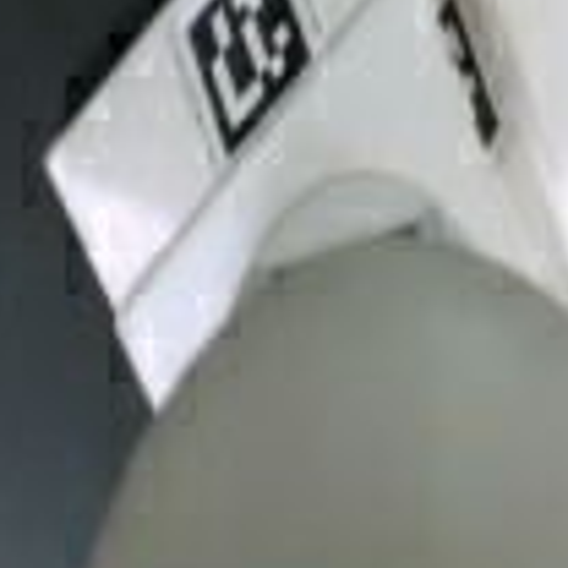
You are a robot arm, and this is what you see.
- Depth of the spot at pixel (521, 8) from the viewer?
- 16.4cm
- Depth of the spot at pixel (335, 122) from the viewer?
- 13.1cm
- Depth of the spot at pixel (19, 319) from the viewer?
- 19.8cm
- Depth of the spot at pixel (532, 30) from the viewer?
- 16.5cm
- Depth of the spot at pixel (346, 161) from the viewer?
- 13.2cm
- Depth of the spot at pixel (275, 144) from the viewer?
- 13.1cm
